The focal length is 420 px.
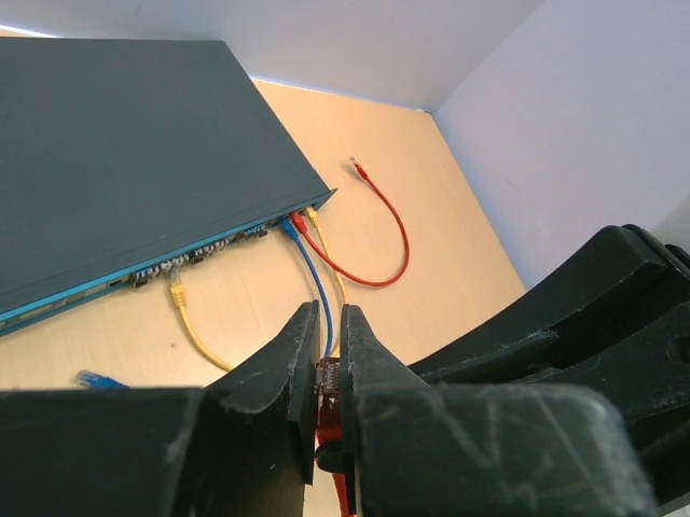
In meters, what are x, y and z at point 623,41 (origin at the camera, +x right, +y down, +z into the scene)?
(0.466, -0.378, 0.706)

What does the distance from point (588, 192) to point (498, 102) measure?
265 mm

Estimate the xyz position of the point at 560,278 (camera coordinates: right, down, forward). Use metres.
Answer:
(0.071, 0.005, 0.140)

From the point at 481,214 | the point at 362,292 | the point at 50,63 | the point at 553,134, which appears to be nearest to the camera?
the point at 50,63

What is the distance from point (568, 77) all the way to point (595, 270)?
0.80 metres

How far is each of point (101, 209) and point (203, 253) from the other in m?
0.11

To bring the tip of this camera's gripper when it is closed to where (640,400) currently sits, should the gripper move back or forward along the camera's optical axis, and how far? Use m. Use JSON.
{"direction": "back", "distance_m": 0.041}

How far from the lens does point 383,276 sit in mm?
644

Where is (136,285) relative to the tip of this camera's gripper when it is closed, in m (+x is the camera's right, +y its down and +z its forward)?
(-0.205, 0.005, 0.269)

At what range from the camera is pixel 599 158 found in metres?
0.75

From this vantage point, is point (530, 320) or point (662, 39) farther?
point (662, 39)

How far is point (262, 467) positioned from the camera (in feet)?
0.20

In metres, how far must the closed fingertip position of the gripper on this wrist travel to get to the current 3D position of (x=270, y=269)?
0.40

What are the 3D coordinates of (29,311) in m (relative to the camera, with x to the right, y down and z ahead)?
(-0.258, 0.038, 0.338)

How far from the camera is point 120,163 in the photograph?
1.428 feet

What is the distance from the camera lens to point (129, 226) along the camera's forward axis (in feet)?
1.35

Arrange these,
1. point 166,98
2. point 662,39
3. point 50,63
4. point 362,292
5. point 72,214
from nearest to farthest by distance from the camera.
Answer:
point 72,214 < point 50,63 < point 166,98 < point 362,292 < point 662,39

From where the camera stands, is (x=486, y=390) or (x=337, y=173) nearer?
(x=486, y=390)

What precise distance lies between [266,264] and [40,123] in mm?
272

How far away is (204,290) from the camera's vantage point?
0.47 m

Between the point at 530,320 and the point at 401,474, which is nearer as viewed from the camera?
the point at 401,474

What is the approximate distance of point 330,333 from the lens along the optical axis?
53.7 cm

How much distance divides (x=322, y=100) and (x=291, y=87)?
0.207 feet

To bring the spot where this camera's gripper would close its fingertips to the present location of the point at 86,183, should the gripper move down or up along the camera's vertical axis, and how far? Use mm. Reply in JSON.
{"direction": "up", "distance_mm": 95}

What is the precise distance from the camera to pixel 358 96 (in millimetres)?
840

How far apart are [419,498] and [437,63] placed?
0.93 m

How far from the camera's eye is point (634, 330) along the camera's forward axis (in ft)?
0.41
